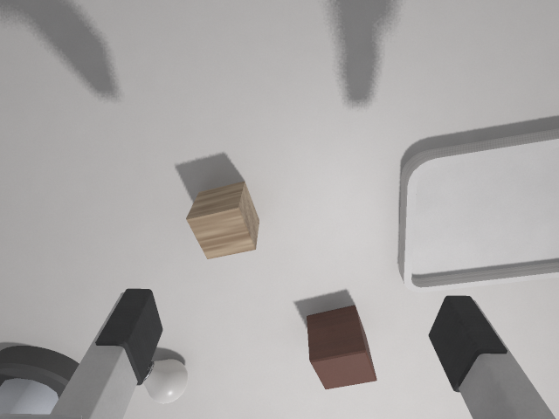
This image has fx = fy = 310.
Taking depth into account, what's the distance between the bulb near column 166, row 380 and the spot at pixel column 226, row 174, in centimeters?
19.9 cm

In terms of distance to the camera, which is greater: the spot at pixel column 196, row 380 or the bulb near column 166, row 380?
the spot at pixel column 196, row 380

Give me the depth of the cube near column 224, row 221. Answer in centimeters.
16.7 cm

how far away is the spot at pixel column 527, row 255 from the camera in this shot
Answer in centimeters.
21.2 cm

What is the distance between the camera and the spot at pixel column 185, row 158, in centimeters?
18.1 cm

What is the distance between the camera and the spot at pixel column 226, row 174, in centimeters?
18.6 cm

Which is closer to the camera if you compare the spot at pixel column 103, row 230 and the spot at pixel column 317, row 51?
the spot at pixel column 317, row 51

